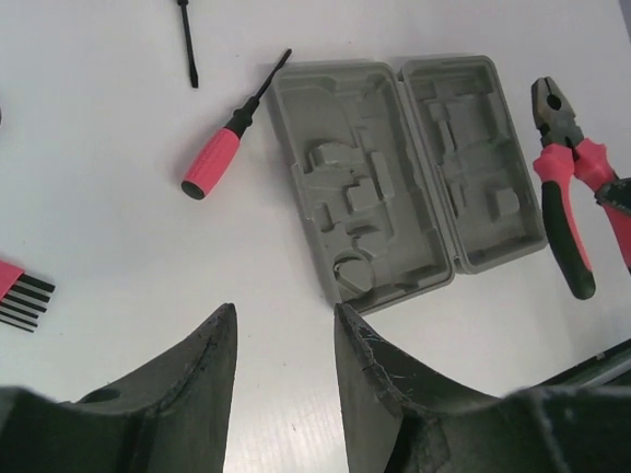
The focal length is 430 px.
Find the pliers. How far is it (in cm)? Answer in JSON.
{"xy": [568, 156], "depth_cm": 28.9}
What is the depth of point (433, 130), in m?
0.40
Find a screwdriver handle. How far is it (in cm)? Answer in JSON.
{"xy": [213, 161], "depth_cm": 30.1}
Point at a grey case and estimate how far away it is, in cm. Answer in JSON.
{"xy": [408, 164], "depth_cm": 37.5}
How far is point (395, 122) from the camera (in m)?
0.38
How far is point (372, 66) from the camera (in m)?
0.37
